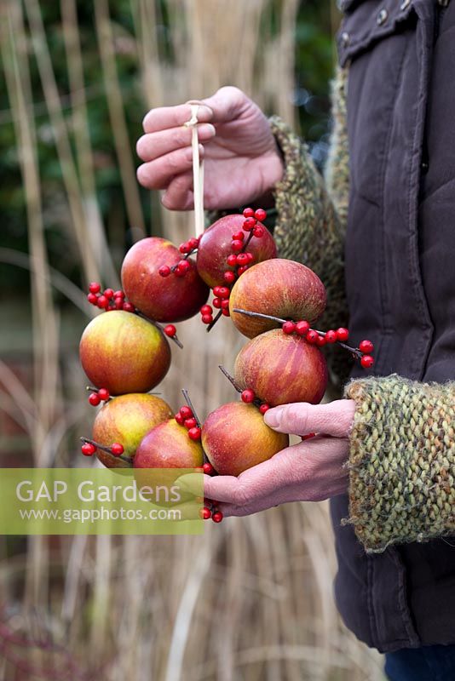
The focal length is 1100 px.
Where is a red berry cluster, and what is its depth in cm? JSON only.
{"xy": [235, 263], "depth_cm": 85.6}
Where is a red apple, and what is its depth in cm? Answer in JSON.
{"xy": [276, 295], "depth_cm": 82.2}
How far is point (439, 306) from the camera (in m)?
0.913
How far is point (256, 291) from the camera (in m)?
0.825
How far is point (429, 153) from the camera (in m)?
0.938
